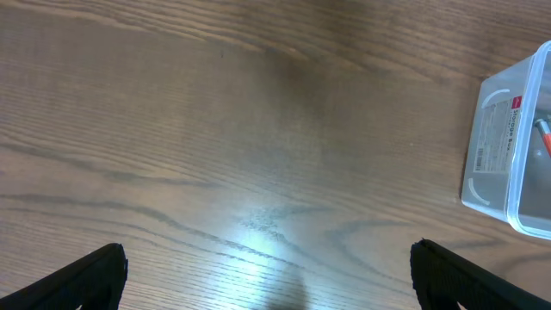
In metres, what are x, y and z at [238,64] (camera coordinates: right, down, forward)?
(-0.050, -0.120, 0.367)

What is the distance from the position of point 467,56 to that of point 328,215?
273 millimetres

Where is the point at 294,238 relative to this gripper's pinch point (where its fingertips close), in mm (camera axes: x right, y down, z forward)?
(24, 72, 264)

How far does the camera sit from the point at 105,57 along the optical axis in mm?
373

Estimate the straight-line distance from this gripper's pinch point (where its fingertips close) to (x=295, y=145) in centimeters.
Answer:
27.2

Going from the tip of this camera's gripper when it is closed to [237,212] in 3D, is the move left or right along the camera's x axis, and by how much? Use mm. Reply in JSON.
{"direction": "left", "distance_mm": 50}

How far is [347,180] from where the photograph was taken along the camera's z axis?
359mm

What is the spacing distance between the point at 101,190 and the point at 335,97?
0.332 metres

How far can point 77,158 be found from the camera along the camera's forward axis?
37.0 cm

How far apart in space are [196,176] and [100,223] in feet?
0.472

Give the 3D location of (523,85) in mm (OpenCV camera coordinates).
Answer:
(228, -65, 255)

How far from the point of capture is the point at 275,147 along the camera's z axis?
1.188 feet

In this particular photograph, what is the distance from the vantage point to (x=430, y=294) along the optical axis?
0.084m

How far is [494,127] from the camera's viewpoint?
0.968 ft

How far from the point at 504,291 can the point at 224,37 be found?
1.245 feet

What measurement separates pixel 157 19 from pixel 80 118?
16.8cm

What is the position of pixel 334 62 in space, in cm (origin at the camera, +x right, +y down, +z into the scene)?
(7.5, -12.1, 36.2)

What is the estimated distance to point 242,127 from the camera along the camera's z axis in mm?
364

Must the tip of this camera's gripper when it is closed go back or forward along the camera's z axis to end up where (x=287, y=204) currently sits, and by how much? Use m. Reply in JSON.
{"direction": "forward", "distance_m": 0.265}

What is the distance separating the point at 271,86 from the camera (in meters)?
0.364

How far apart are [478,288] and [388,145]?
313 mm

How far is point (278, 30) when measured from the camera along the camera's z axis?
1.201ft
